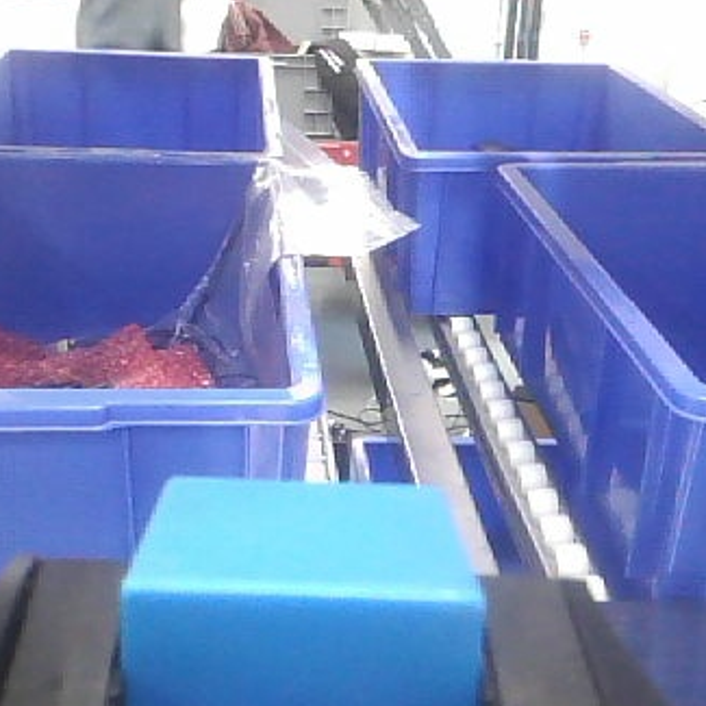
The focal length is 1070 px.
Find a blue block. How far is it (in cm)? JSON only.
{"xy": [300, 646], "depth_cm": 9.7}
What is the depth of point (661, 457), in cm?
64.0
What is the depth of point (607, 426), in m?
0.73
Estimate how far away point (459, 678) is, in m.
0.10
